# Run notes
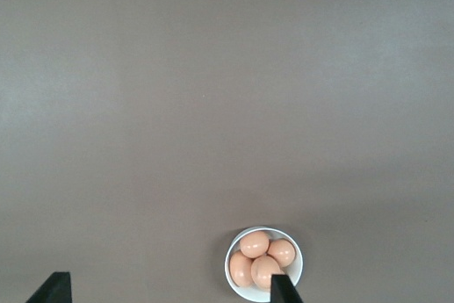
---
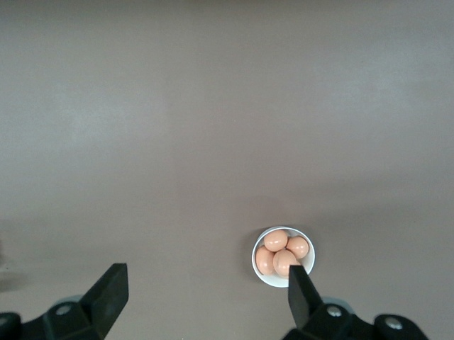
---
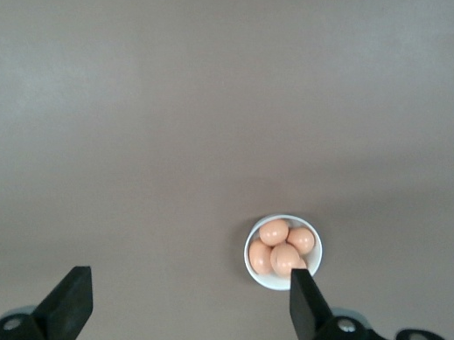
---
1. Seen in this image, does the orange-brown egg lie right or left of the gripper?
right
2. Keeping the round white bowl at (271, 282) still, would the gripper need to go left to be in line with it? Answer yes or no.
no
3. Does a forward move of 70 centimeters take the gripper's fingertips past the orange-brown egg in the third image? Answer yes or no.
yes
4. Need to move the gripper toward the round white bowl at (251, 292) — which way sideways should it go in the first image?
right
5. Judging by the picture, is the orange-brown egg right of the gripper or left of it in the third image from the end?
right
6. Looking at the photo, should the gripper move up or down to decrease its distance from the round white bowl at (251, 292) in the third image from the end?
down
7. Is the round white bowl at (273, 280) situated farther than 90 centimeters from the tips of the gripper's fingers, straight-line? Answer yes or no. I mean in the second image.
no
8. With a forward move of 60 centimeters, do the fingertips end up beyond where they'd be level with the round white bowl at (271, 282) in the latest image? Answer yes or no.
yes
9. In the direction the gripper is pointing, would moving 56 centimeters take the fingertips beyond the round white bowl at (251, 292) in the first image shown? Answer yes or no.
yes
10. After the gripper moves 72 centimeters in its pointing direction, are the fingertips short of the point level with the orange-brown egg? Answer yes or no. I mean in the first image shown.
no
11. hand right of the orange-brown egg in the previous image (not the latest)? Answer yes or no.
no
